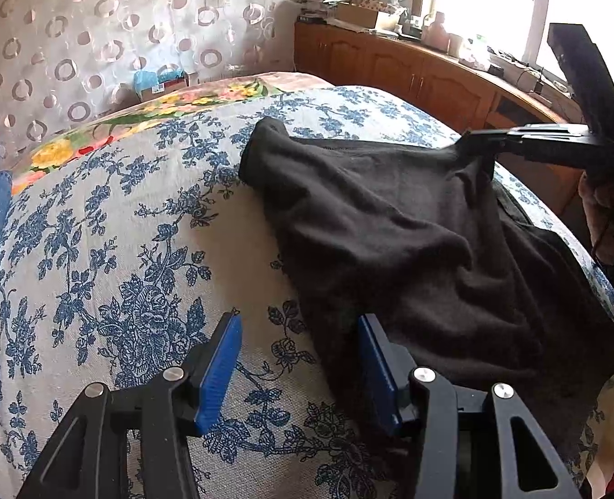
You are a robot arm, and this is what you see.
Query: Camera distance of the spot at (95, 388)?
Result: 6.0 centimeters.
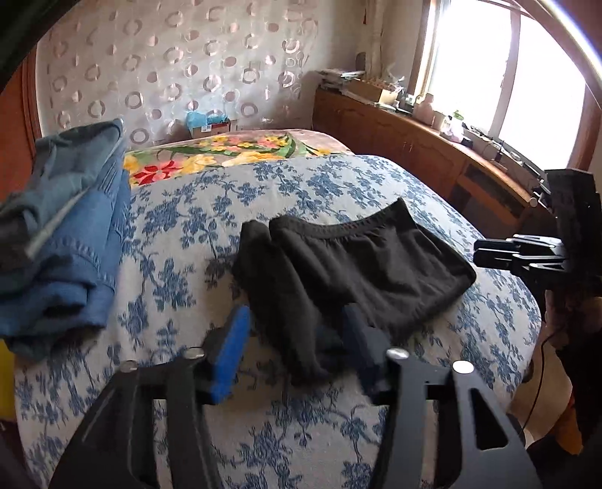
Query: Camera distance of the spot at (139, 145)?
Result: 137.5 centimeters.
